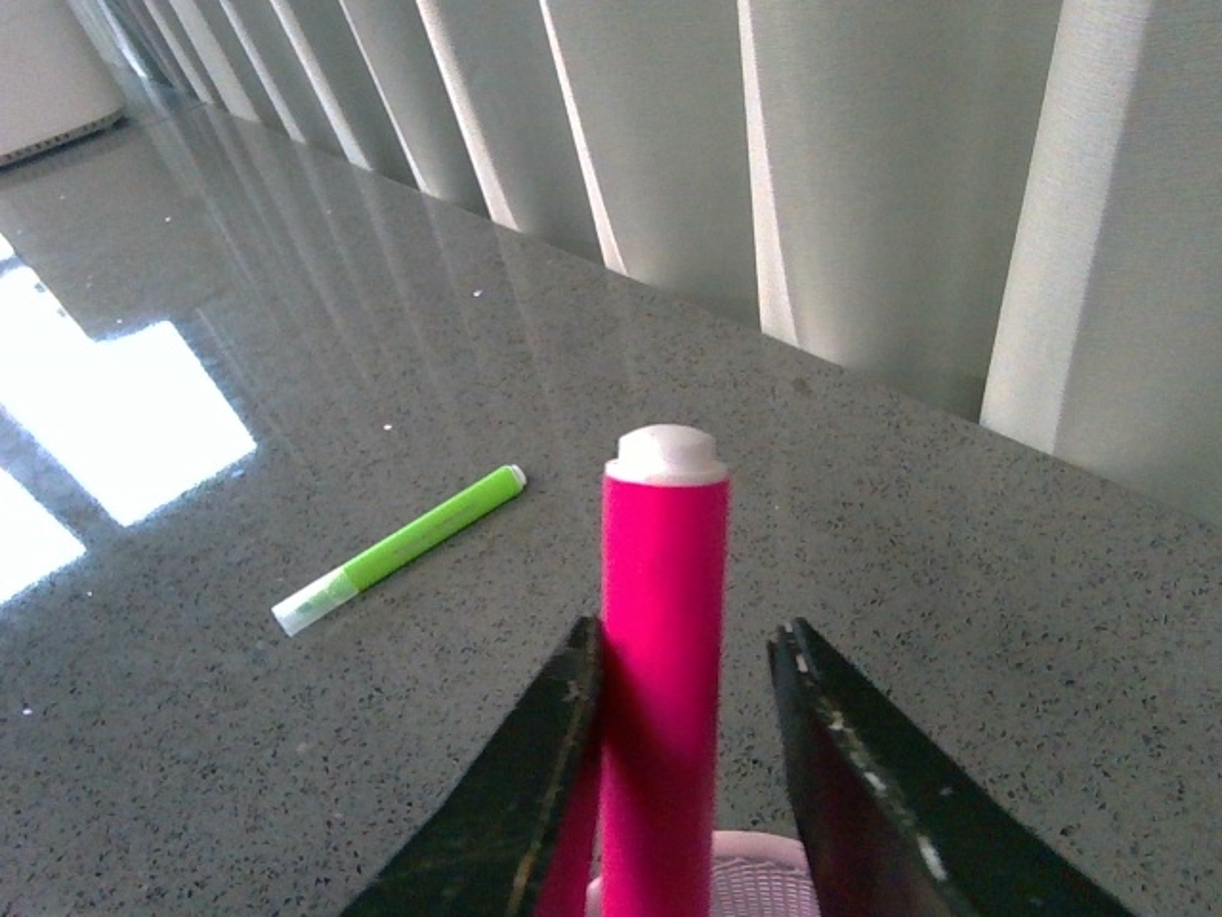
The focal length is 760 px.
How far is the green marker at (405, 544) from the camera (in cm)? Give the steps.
Real size ≈ 13.6 cm
Opposite edges: (281, 622), (522, 472)
Size in the image = √((522 − 281)² + (622 − 472)²) = 284 px
Depth = focal length × real size / size in the image = 760 × 13.6 / 284 = 36.4 cm
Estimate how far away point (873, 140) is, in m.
0.345
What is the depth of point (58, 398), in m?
0.580
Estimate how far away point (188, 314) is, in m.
0.645
